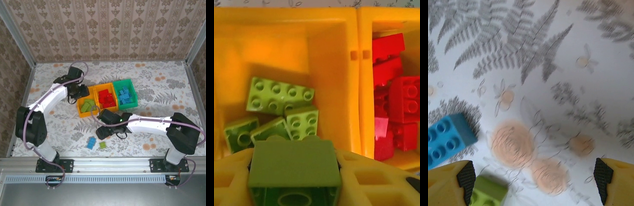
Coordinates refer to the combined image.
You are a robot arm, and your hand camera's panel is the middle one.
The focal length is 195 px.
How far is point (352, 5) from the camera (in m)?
0.224
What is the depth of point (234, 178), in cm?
6.5
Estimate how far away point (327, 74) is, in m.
0.172
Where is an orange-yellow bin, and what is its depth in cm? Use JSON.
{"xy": [328, 56], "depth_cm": 16.7}
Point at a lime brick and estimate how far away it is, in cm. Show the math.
Pixel: (293, 163)
Edges: (249, 171), (339, 171)
Size in the image = 339 − 249 = 90 px
Actual size ≈ 3.2 cm
Depth = focal length × actual size ÷ size in the image = 195 × 3.2 ÷ 90 = 6.9 cm
